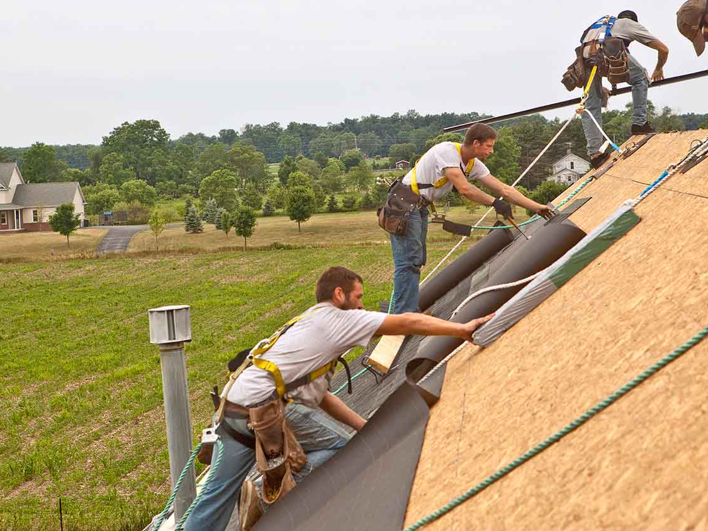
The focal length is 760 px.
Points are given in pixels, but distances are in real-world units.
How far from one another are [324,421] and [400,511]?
128 centimetres

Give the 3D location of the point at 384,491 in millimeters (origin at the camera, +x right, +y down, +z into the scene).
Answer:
(142, 1032, 3480)

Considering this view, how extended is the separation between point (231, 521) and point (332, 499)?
1893 millimetres

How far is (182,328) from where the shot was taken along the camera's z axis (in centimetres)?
523

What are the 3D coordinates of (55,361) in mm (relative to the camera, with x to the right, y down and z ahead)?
(-7979, 2566, 20757)

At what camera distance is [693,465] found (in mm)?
2058

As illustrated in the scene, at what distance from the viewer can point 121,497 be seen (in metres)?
10.7

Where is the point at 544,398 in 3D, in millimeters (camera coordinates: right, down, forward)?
(796, 555, 3144)

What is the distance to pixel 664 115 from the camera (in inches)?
1699

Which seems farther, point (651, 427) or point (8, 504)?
point (8, 504)

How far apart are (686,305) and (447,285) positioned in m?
5.52

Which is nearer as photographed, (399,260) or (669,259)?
(669,259)

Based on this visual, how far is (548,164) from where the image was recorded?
51.1 meters

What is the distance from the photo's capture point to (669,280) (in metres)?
3.37

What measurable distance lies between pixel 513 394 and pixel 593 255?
1.51m

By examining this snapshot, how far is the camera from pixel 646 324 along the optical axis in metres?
3.10

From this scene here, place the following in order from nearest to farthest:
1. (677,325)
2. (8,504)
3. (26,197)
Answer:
(677,325), (8,504), (26,197)

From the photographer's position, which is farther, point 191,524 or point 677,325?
point 191,524

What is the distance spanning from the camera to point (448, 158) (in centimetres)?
645

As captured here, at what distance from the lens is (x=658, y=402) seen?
2437 mm

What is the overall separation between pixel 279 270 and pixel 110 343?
15675mm

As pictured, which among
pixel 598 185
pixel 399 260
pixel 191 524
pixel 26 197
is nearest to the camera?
pixel 191 524

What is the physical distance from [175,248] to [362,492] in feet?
160
